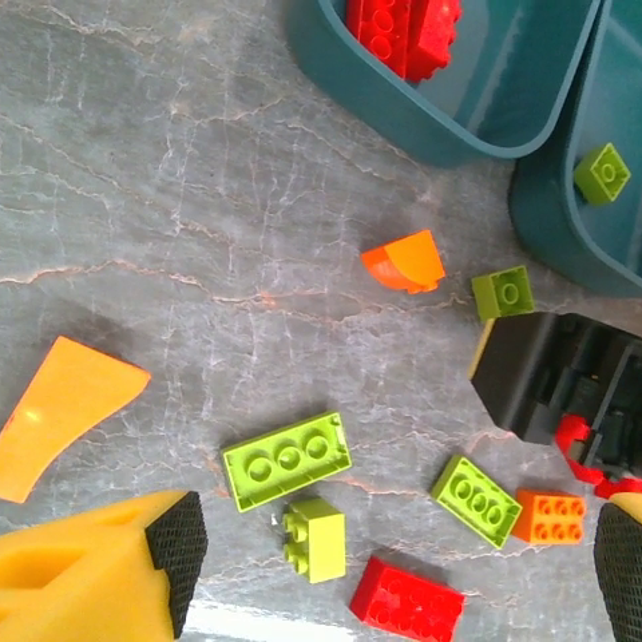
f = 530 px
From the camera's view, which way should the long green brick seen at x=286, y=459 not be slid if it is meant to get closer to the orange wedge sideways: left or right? right
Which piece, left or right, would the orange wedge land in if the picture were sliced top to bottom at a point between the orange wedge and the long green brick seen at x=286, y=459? left
